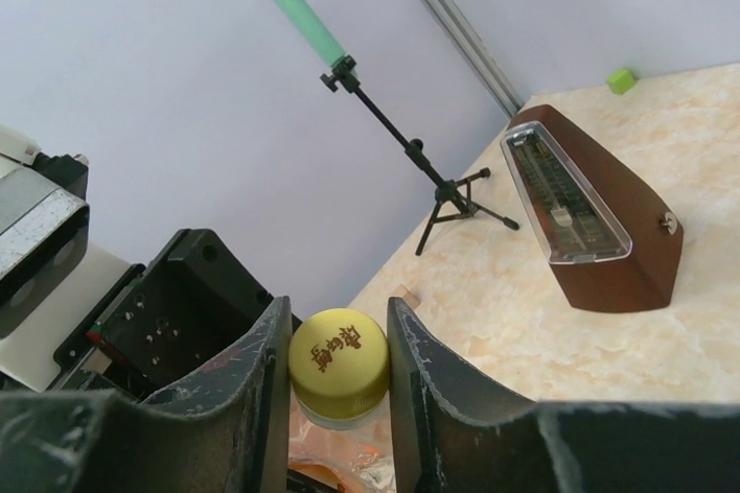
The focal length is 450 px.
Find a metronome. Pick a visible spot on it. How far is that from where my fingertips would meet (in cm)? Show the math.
Where the fingertips would meet: pixel (344, 307), depth ≈ 14.9 cm
Metronome: pixel (594, 222), depth ≈ 38.2 cm
Forward = object depth - fingertip depth = 38.2 - 14.9 = 23.3 cm
Right of the fingertips ≈ 20.6 cm
Down from the fingertips ≈ -3.9 cm
Straight-line distance = sqrt(forward^2 + right^2 + down^2) = sqrt(23.3^2 + 20.6^2 + (-3.9)^2) = 31.3 cm
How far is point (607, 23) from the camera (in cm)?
62.1
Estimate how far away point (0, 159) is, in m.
0.150
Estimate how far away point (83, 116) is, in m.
0.676
